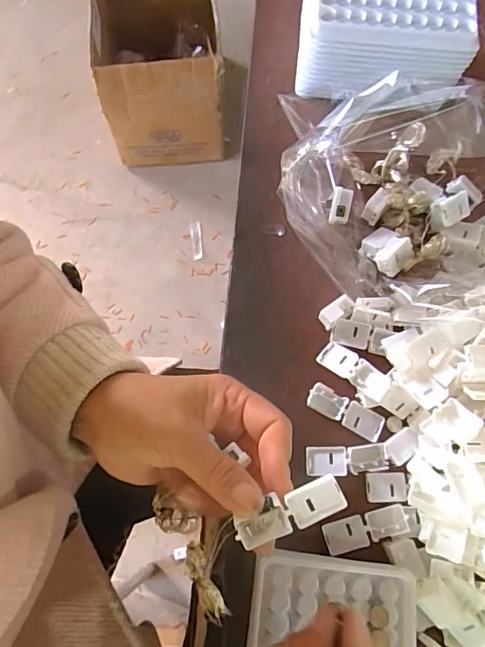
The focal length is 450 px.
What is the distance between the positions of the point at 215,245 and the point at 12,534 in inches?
38.96

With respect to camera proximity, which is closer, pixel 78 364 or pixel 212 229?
pixel 78 364

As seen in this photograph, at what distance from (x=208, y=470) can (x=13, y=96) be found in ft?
4.604

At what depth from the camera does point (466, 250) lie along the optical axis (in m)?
0.344

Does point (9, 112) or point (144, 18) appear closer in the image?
point (144, 18)

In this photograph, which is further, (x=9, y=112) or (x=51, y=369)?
(x=9, y=112)

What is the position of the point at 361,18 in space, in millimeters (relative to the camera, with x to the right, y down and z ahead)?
(91, -234, 348)

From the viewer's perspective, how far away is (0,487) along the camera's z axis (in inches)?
9.79

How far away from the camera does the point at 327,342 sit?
34.2 cm

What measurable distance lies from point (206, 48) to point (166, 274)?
0.506 metres

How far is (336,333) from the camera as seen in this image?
1.133ft

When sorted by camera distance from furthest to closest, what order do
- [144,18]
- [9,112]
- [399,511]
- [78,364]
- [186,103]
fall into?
[9,112]
[144,18]
[186,103]
[399,511]
[78,364]

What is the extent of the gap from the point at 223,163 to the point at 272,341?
0.987m

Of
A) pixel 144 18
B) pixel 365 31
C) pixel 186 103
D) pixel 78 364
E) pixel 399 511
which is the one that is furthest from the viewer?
pixel 144 18

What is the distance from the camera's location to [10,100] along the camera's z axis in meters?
1.268

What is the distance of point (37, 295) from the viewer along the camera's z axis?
12.09 inches

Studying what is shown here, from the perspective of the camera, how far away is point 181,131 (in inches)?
42.61

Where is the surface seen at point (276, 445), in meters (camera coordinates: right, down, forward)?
(0.019, 0.065, 0.243)

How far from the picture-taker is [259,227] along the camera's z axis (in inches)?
14.48

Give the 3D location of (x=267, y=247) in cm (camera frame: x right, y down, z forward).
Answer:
(2.0, -6.1, 36.2)

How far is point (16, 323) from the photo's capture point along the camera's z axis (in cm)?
28.9

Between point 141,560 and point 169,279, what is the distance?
0.628 meters
